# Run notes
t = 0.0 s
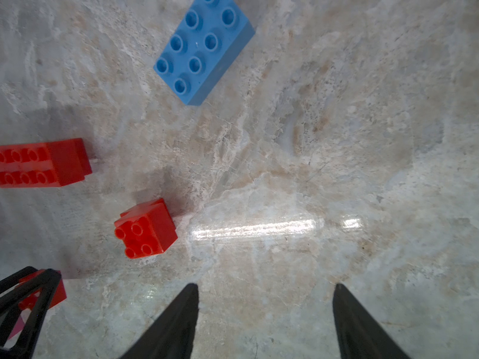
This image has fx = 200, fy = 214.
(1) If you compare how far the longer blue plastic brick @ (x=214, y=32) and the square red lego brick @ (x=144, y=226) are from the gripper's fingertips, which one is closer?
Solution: square red lego brick
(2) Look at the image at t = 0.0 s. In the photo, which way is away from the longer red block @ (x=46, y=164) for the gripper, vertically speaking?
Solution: down
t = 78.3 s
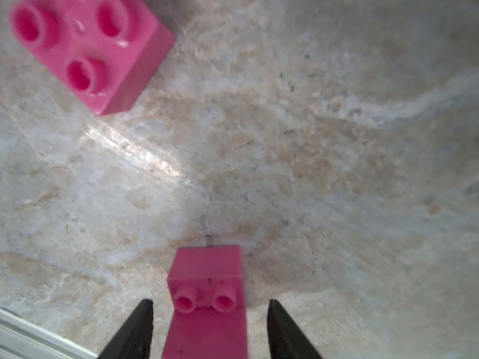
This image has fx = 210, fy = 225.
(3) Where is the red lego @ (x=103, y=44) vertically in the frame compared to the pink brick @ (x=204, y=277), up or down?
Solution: up
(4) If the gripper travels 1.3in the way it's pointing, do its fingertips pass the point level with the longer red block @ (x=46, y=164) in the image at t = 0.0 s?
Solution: No.
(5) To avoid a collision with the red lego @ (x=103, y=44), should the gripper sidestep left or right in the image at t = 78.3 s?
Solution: right
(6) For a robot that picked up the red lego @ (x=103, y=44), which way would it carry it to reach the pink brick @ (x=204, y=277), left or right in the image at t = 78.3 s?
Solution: right
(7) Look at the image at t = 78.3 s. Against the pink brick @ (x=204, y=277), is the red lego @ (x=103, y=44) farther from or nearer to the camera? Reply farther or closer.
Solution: closer
